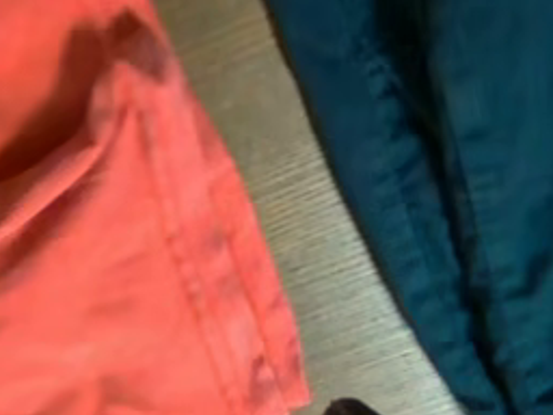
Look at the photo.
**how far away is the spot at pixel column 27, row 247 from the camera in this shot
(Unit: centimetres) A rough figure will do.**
~23 cm

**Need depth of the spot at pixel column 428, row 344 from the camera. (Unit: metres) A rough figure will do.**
~0.26 m

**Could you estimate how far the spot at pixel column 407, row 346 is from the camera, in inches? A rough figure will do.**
~11 in

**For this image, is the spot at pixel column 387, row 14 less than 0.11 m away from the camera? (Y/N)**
N

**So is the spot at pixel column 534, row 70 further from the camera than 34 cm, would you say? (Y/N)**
N

